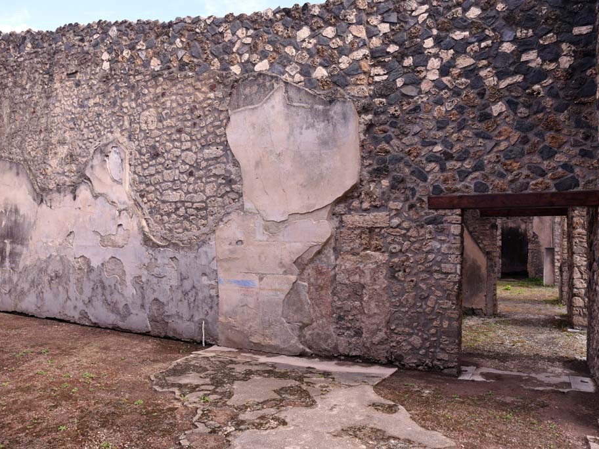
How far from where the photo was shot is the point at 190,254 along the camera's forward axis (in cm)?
613

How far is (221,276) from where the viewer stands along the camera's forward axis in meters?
5.95

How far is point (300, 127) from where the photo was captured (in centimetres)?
548

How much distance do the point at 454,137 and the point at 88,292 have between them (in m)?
5.03

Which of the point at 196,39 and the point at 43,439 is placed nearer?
the point at 43,439

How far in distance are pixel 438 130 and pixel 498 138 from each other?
21.8 inches

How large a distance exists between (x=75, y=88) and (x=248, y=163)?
2.98 meters

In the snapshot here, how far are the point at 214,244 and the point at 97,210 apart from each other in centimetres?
192

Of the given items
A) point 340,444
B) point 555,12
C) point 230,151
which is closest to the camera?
point 340,444

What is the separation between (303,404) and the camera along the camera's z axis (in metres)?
4.07

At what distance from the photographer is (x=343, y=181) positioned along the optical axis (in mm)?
5309

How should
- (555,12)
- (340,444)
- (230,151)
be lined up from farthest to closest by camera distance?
(230,151) > (555,12) > (340,444)

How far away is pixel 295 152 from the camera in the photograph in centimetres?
552

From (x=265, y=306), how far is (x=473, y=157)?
2696mm

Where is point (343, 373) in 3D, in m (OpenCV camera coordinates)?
(0.42, 1.43, 4.93)

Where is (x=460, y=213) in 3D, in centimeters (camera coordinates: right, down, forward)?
(152, -10, 486)

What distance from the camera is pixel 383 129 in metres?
5.16

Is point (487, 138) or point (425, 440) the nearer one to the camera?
point (425, 440)

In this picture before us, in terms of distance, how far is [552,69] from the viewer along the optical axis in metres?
4.54

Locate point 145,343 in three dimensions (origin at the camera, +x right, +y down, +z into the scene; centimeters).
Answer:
(-183, 141, 610)

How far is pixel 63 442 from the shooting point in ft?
10.9

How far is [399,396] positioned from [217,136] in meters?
3.47

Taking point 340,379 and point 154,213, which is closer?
point 340,379
